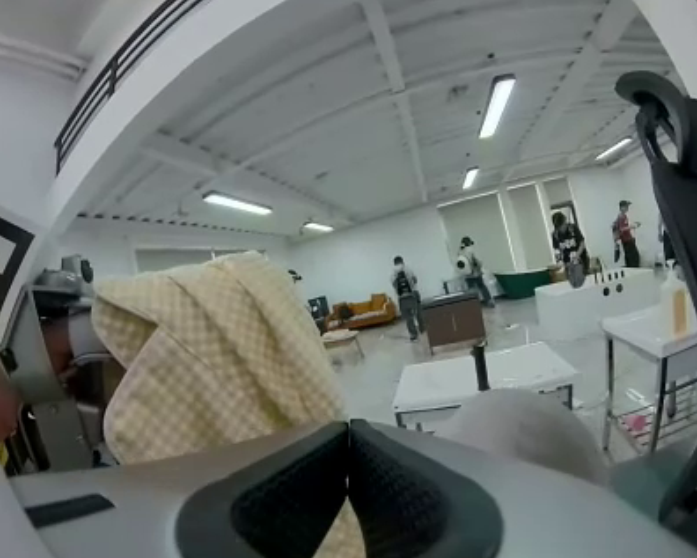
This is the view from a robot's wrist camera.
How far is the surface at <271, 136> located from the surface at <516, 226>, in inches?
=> approximately 173.4in
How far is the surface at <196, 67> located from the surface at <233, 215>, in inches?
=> approximately 126.6in
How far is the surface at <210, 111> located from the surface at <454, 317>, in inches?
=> approximately 135.1in
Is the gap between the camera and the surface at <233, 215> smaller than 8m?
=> yes
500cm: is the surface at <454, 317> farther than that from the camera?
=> no
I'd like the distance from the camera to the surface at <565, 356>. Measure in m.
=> approximately 2.217m
